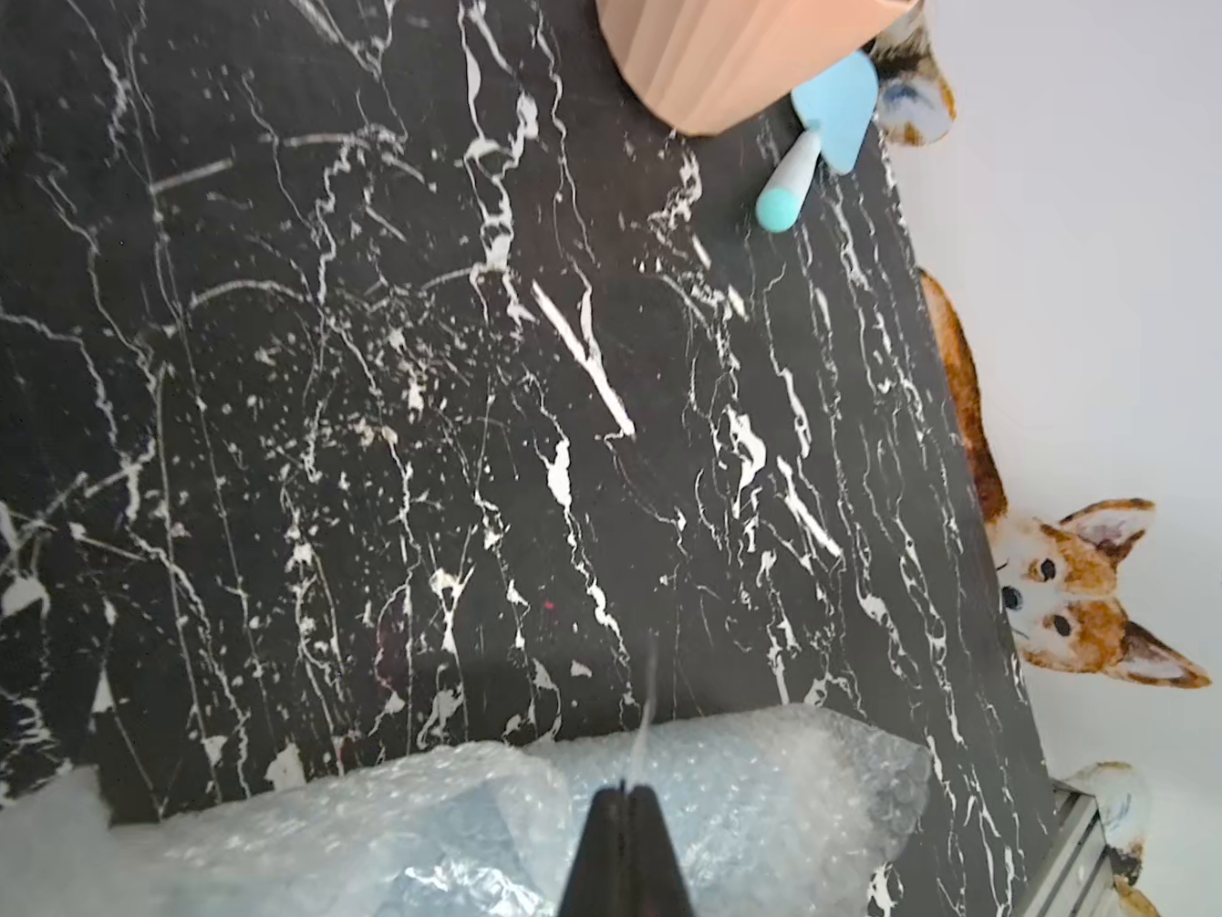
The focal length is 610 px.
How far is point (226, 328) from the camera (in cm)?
20.4
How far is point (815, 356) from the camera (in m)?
0.399
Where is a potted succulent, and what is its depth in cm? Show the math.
Pixel: (727, 21)
Opposite edges: (604, 37), (872, 37)
Size in pixels = 872 − 604 = 268 px
Real size ≈ 13.3 cm
Depth = focal length × real size ÷ size in pixels = 610 × 13.3 ÷ 268 = 30.3 cm
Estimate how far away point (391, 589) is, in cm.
22.2
